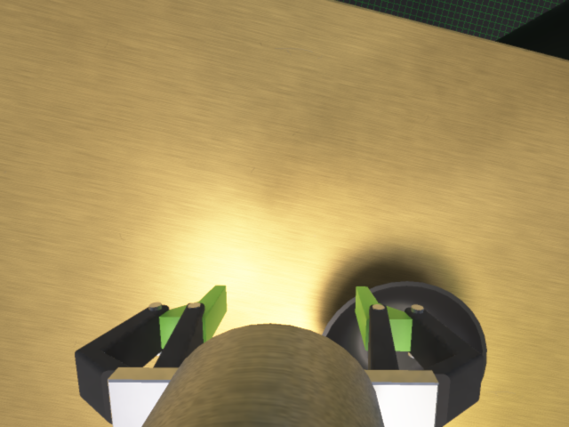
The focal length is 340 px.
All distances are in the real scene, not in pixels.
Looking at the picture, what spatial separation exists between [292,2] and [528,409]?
0.34 metres

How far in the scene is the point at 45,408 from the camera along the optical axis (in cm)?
26.9

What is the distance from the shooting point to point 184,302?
24.8 centimetres

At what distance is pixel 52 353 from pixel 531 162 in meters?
0.36

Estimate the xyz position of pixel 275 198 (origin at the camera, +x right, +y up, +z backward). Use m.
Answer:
(-0.006, 0.010, -0.231)

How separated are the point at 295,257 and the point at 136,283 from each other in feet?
0.37

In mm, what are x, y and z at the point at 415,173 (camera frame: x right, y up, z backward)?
(89, 27, -223)

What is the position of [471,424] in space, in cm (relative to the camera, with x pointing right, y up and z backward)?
(14.8, -16.7, -25.6)

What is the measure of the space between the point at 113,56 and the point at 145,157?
6.3 centimetres

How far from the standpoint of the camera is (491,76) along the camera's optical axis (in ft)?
0.69

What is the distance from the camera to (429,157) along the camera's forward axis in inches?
8.69

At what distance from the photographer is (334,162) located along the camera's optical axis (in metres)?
0.23

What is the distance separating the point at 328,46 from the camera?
0.696 ft

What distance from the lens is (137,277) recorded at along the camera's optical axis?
247mm

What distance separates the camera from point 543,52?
1.395 ft

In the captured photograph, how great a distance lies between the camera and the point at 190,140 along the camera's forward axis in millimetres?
227
